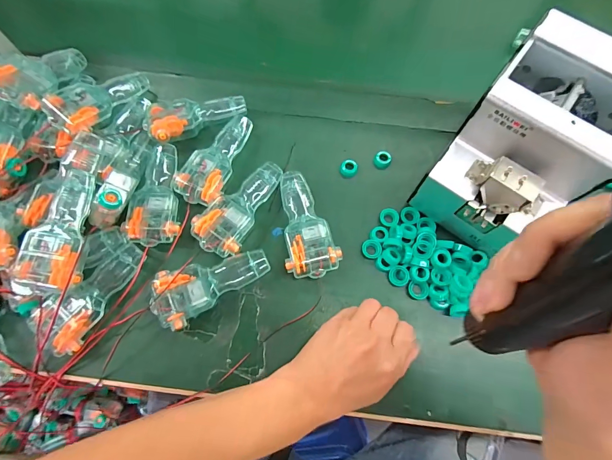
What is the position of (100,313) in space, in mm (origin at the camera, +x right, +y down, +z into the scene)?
(-210, 86, 346)

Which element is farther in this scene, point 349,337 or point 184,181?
point 184,181

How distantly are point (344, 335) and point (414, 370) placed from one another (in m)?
0.11

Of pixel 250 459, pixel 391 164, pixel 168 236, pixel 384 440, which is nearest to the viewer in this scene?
pixel 250 459

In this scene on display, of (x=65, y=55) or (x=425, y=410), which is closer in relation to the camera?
(x=425, y=410)

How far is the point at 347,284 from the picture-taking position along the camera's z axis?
1.260 feet

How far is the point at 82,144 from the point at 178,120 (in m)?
0.11

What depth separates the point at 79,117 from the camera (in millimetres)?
390

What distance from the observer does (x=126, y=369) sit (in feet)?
1.14

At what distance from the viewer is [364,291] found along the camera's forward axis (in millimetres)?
382

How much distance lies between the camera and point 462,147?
346 millimetres

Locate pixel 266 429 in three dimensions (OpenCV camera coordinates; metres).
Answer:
(-0.032, 0.162, 0.275)

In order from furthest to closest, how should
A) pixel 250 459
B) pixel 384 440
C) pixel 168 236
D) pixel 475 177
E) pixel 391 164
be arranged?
1. pixel 384 440
2. pixel 391 164
3. pixel 168 236
4. pixel 475 177
5. pixel 250 459

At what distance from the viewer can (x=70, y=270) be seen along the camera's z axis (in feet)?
1.07

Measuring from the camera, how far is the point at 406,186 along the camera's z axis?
41.6 centimetres

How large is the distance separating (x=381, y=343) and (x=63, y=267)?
12.10 inches

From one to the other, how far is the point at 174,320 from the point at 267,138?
9.75 inches

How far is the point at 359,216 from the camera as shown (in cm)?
41.2

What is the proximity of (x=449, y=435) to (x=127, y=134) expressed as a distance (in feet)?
1.98

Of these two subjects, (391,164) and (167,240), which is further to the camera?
(391,164)

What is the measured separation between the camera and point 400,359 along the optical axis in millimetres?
298

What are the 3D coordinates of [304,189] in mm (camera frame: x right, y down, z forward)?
(-1, -49, 409)

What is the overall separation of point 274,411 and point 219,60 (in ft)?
4.07
